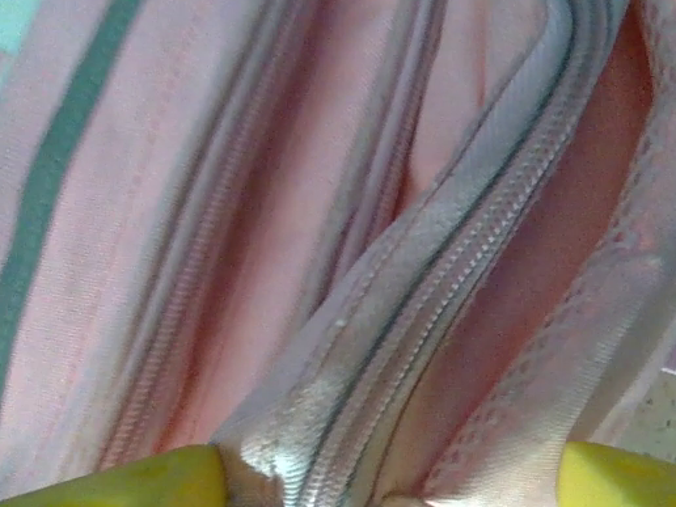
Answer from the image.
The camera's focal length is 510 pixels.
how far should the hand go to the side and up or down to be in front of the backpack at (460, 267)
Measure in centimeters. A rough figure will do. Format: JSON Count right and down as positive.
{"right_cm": 1, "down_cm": -3}
